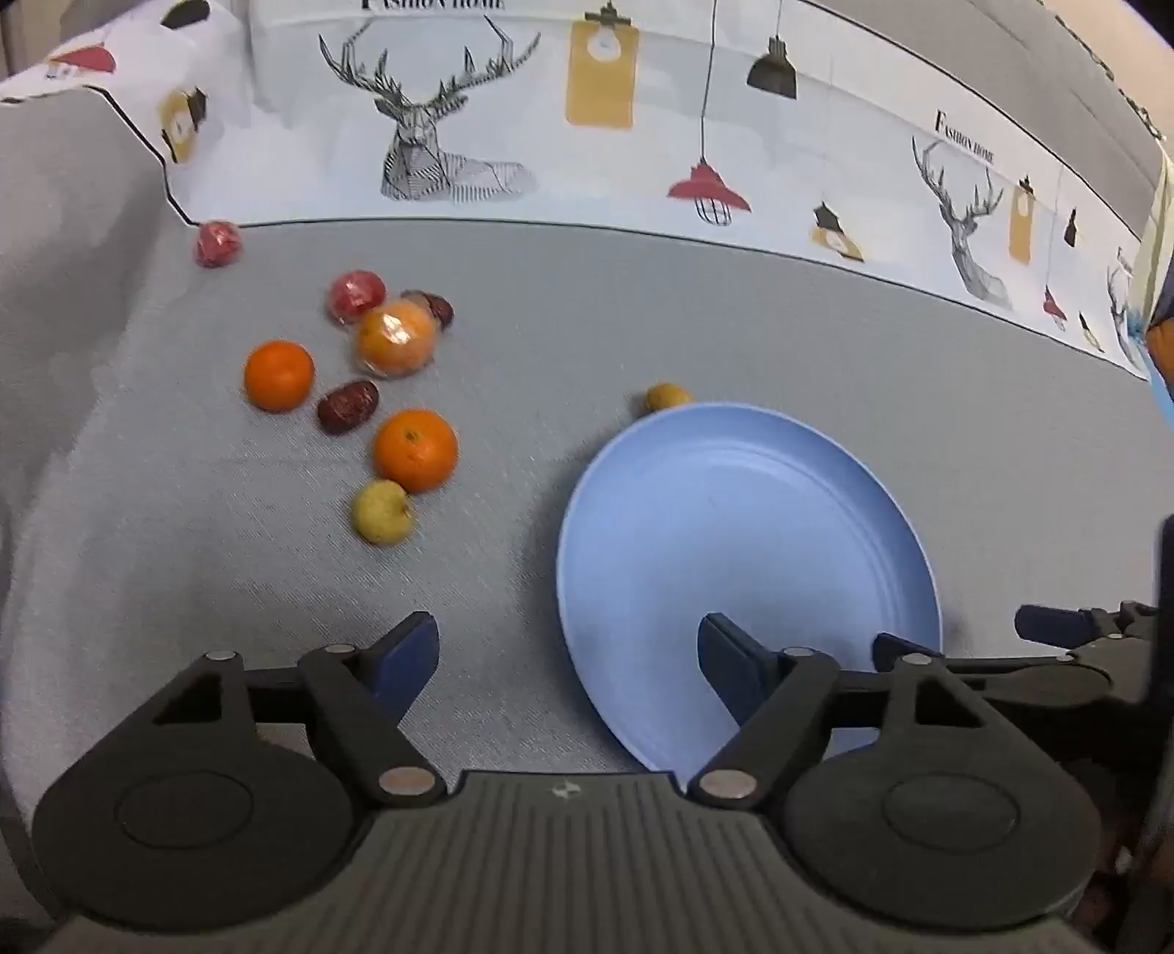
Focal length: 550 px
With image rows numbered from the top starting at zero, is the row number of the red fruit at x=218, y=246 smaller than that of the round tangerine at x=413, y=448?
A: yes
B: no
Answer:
A
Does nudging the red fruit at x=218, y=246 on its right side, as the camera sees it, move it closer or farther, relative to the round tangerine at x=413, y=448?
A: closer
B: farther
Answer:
B
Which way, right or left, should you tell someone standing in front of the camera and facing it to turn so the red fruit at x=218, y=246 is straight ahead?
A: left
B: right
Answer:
B
